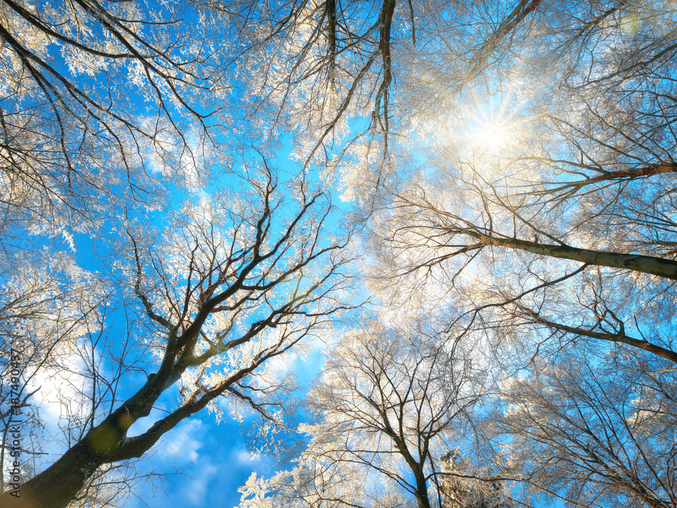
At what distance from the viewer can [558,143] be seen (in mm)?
4043

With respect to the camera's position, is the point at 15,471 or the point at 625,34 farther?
the point at 625,34

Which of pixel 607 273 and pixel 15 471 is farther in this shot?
pixel 607 273

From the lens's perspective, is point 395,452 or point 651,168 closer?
point 651,168

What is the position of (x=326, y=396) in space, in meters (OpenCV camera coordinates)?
(-0.30, 3.64, 6.33)

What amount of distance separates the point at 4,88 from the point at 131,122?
1.66m

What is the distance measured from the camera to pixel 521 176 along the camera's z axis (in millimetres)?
4445

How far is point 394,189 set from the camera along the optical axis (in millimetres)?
5219

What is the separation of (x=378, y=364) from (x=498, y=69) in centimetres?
609

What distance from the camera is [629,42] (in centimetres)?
331

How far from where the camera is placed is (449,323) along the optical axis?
15.7 ft

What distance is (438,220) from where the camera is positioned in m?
5.00

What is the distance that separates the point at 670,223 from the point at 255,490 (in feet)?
51.8

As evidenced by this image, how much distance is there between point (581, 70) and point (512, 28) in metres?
1.48

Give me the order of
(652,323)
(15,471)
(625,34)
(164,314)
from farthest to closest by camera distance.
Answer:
(164,314)
(652,323)
(625,34)
(15,471)

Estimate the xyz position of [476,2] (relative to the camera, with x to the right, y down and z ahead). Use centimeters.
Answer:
(188, -343, 337)

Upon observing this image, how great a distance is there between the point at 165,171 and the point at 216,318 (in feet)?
16.3

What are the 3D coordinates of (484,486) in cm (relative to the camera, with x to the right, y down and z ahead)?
(280, 446, 475)

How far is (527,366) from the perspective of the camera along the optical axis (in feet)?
13.5

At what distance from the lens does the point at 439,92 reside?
404cm

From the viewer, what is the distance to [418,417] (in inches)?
186

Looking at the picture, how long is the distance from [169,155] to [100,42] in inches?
88.8

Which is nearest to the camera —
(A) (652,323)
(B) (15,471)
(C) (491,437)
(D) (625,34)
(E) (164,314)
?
(B) (15,471)
